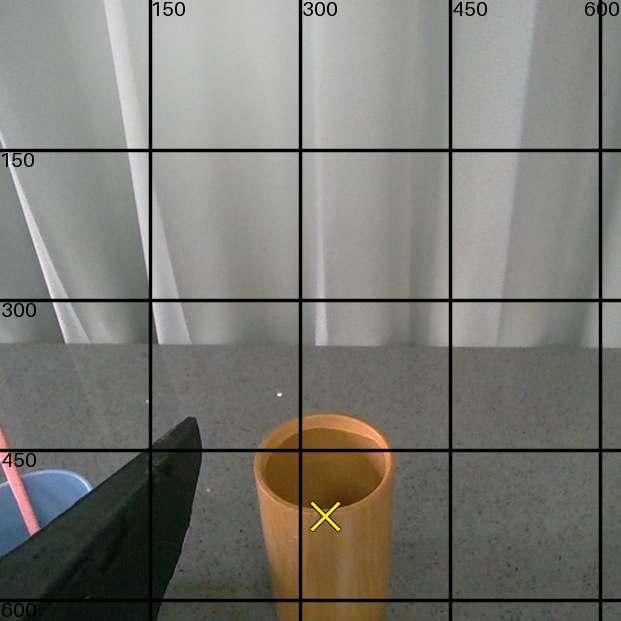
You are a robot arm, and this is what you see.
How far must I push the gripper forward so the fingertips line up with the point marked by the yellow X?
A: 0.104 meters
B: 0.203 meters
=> A
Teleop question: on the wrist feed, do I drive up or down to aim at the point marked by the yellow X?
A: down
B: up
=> A
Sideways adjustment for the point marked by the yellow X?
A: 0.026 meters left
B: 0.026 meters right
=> A
